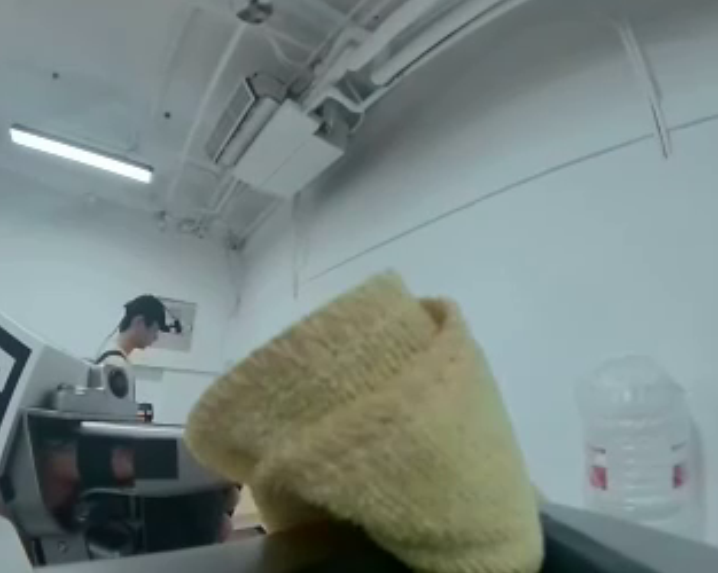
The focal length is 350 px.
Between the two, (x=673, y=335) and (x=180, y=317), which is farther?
(x=180, y=317)

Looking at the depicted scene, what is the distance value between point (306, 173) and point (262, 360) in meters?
2.63

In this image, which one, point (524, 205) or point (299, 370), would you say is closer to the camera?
point (299, 370)

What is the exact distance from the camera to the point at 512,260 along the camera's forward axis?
120.2cm

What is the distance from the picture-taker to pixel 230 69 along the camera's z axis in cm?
213.6

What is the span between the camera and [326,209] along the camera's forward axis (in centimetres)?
264.2

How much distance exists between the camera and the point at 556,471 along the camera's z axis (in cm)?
84.7

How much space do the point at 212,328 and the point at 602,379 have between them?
4.07m

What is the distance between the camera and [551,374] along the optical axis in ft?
3.13

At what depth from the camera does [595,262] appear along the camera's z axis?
3.030 feet

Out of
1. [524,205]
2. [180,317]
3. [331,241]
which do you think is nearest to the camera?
[524,205]

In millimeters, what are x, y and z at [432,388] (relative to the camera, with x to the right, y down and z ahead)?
(15, 23, 74)

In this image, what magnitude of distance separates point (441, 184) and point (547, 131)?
570mm

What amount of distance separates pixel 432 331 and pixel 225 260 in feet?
14.53

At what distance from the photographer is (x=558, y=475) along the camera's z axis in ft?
2.74

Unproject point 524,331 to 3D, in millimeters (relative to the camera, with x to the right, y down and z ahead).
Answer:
(554, 147, 1083)

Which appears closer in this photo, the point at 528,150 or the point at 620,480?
the point at 620,480

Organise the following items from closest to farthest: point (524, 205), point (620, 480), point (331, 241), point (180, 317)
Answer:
point (620, 480), point (524, 205), point (331, 241), point (180, 317)

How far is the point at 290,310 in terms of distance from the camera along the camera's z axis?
280.8 cm

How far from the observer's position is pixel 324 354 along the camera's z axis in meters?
0.07

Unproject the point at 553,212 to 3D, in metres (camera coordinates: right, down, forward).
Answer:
(0.670, -0.287, 1.099)

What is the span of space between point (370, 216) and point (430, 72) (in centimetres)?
97.3
